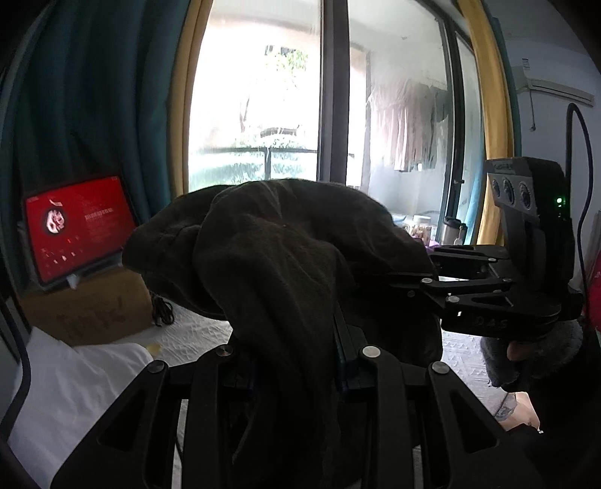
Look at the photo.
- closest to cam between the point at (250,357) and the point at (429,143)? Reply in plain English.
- That's the point at (250,357).
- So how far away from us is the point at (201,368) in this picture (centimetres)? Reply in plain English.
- The point at (201,368) sits about 6.6 cm away.
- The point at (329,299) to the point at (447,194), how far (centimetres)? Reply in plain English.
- Approximately 128.0 cm.
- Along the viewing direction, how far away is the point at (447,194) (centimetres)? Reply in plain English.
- The camera is 104.6 cm from the point at (447,194).
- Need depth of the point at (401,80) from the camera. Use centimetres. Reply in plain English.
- Close to 73.4 cm.
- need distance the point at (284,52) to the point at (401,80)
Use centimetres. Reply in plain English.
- Roughly 57.7 cm in a straight line.
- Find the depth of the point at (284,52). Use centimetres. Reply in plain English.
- I'd estimate 47.8 cm.
